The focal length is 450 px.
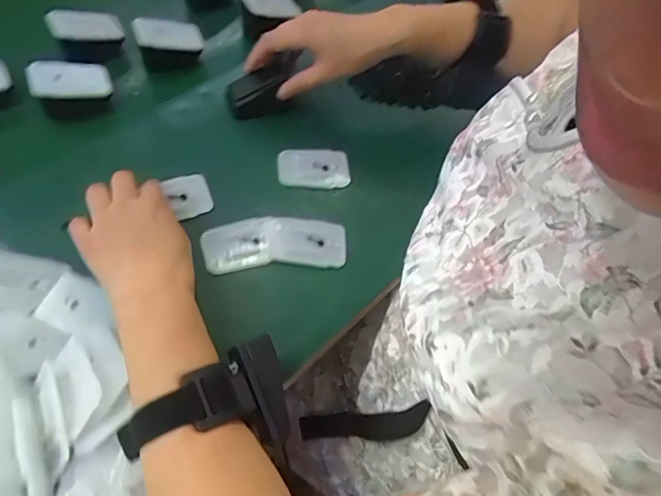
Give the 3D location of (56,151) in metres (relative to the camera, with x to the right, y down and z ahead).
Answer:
(-0.265, -0.093, 0.420)

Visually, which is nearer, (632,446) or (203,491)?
(632,446)

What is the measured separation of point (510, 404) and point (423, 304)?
0.088 m

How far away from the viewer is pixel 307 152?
0.460m

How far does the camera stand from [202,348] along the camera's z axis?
27.4cm

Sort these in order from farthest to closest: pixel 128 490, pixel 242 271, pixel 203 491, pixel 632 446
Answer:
pixel 242 271 > pixel 128 490 > pixel 203 491 > pixel 632 446

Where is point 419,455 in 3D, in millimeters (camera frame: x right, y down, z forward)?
(73, 173, 381)

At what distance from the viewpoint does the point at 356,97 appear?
1.634 ft

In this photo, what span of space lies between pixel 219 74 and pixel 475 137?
314 millimetres

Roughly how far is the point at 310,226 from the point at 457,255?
183mm

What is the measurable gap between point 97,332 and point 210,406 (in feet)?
0.420

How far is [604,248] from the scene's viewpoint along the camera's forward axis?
0.172 metres

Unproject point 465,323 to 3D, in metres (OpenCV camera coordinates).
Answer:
(0.058, 0.032, 0.196)

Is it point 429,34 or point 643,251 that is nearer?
point 643,251

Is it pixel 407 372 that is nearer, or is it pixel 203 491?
pixel 203 491

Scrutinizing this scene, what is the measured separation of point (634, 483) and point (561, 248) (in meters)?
0.096

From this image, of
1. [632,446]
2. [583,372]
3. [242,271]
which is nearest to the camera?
[632,446]

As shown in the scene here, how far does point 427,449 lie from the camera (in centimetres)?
37.2

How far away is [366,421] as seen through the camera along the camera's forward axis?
15.85 inches

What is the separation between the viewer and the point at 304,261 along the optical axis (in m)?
0.397

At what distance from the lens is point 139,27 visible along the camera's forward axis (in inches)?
18.17

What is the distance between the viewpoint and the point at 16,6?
1.670 feet

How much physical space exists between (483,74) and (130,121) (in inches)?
13.70
